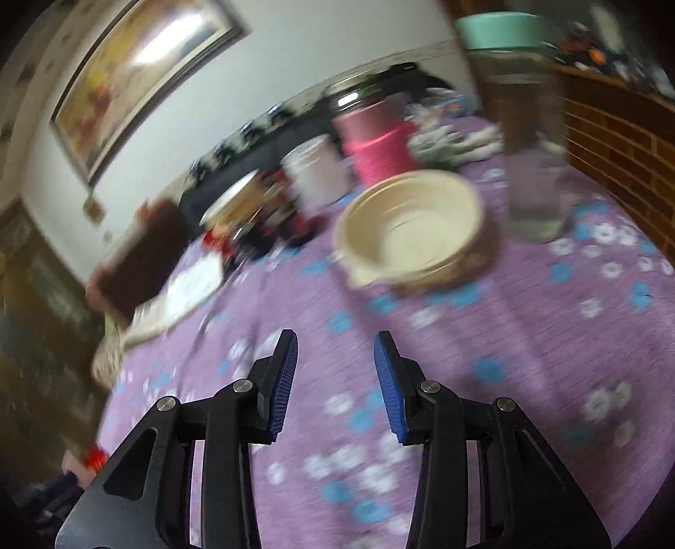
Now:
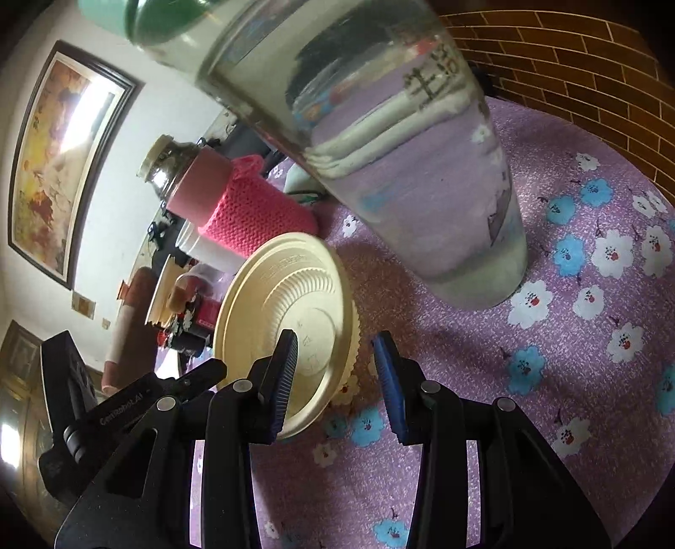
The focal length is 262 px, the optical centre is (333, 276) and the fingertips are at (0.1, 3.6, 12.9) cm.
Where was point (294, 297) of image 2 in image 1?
[409, 218]
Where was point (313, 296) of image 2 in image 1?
[430, 219]
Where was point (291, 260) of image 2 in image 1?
[423, 190]
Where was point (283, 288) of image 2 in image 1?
[405, 208]
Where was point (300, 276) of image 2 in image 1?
[424, 203]
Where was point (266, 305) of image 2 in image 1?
[383, 217]
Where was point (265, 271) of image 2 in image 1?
[399, 190]
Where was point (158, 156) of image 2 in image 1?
[364, 81]
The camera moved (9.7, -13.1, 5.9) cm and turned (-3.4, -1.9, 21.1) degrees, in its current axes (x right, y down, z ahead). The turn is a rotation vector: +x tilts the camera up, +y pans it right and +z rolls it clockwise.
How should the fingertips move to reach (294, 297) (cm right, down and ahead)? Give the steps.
Match in image 1: (409, 218)
Lens distortion: small
With the camera's turn undone = (409, 218) rotated by (3.4, 1.9, -21.1) degrees = (390, 175)
Parallax in y = 175 - 297 = -122 px
Pixels from centre = 175 - 276 = -101 px
Depth = (focal length * move down - pixels from centre * move ahead) / parallax = (262 * (-13.1) - (-101) * 5.9) / (-122) = (-3432.2 - (-595.9)) / (-122) = -2836.3 / (-122) = 23.2 cm
Right of the camera = (x - centre x) * depth / focal length = (294 - 333) * 23.2 / 262 = -3.5 cm
Down from the camera = (y - centre y) * depth / focal length = (297 - 276) * 23.2 / 262 = 1.9 cm
From the fingertips = (right, down, depth) - fingertips = (-3.5, 1.9, 23.2) - (0.1, 3.6, 12.9) = (-3.6, -1.7, 10.3) cm
Between the fingers? no
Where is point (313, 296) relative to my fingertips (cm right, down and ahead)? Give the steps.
Match in image 1: (430, 219)
Lens distortion: small
With the camera's turn undone = (430, 219) rotated by (3.4, 1.9, -21.1) degrees = (411, 168)
Parallax in y = 168 - 296 = -128 px
Pixels from centre = 168 - 276 = -108 px
Depth = (focal length * move down - pixels from centre * move ahead) / parallax = (262 * (-13.1) - (-108) * 5.9) / (-128) = (-3432.2 - (-637.2)) / (-128) = -2795 / (-128) = 21.8 cm
Right of the camera = (x - centre x) * depth / focal length = (313 - 333) * 21.8 / 262 = -1.7 cm
Down from the camera = (y - centre y) * depth / focal length = (296 - 276) * 21.8 / 262 = 1.7 cm
From the fingertips = (right, down, depth) - fingertips = (-1.7, 1.7, 21.8) - (0.1, 3.6, 12.9) = (-1.8, -1.9, 8.9) cm
Between the fingers? no
